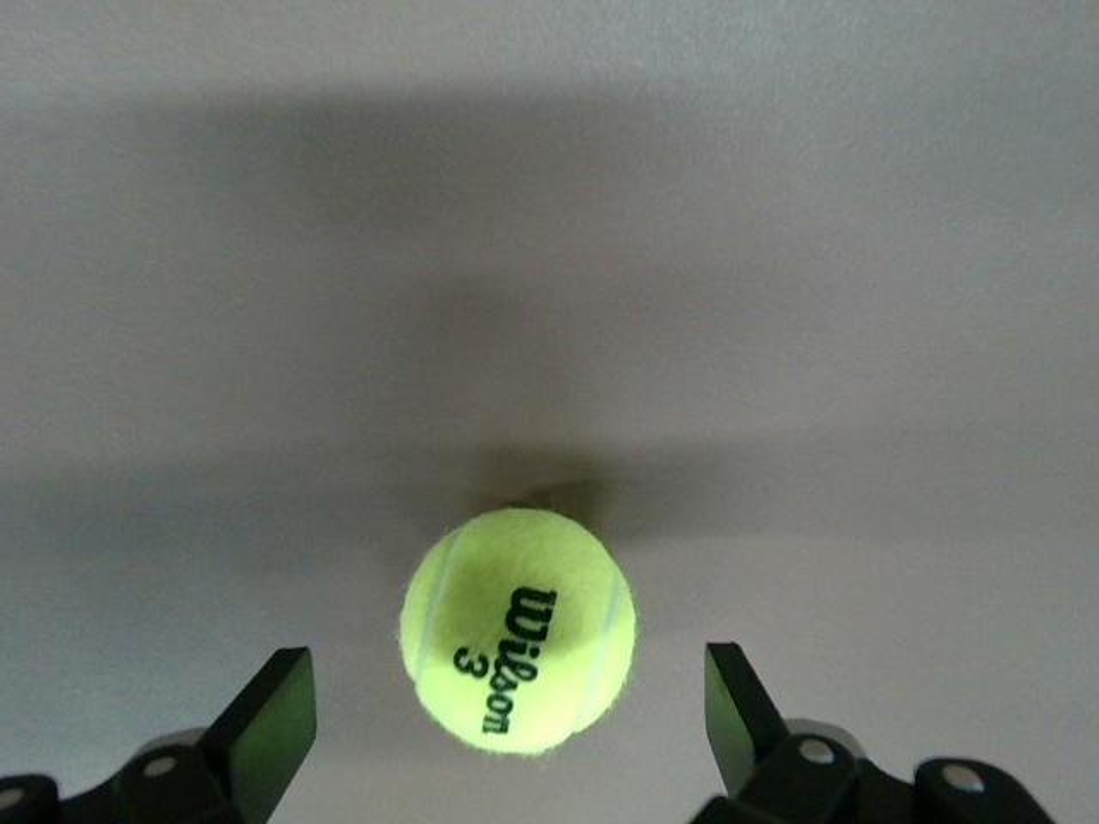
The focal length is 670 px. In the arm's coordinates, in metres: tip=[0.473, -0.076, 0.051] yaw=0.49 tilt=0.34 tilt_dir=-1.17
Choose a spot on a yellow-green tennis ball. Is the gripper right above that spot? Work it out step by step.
Yellow-green tennis ball: pixel (517, 617)
Where the gripper would land: (510, 652)
Gap right in the picture ≈ 0.002 m
Gap up in the picture ≈ 0.007 m
Picture right, in the arm's axes = (cos(yaw), sin(yaw)) = (cos(0.49), sin(0.49)) = (0.882, 0.471)
Picture up, in the arm's axes = (-sin(yaw), cos(yaw)) = (-0.471, 0.882)
Move = gap right × picture right + gap up × picture up = 0.002 × (0.882, 0.471) + 0.007 × (-0.471, 0.882) = (-0.002, 0.007) m
Target = tip + move = (0.473, -0.076) + (-0.002, 0.007) = (0.471, -0.069) m
Distance to move = √((-0.002)² + 0.007²) = 0.007 m
Lined up (within 0.02 m)? 0.007 < 0.02, so yes
